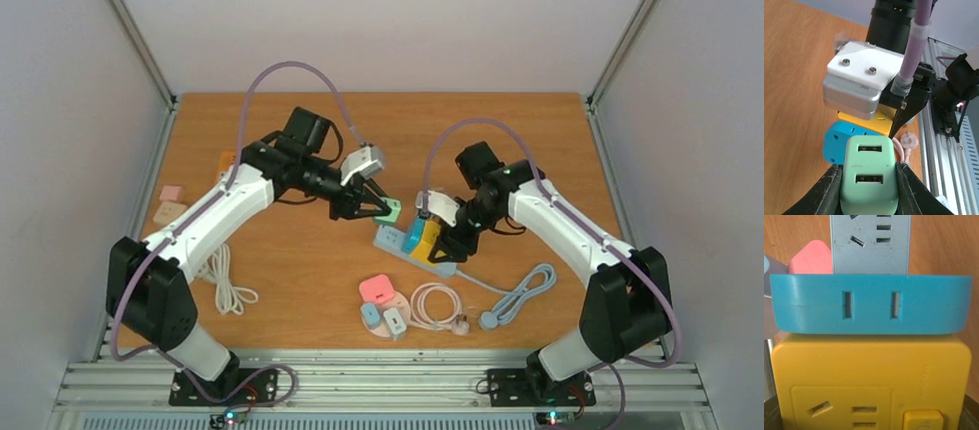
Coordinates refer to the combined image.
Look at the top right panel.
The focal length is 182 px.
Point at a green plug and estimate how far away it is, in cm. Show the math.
Pixel: (869, 181)
Endpoints: (841, 178), (896, 178)
Apparent span = 896 - 841 = 55 px
True span ≈ 2.4 cm
Distance from the camera = focal length * true span / apparent span = 182 * 2.4 / 55 = 7.9 cm
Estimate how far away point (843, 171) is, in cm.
8.5
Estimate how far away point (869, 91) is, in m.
0.122
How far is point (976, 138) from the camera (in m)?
0.474
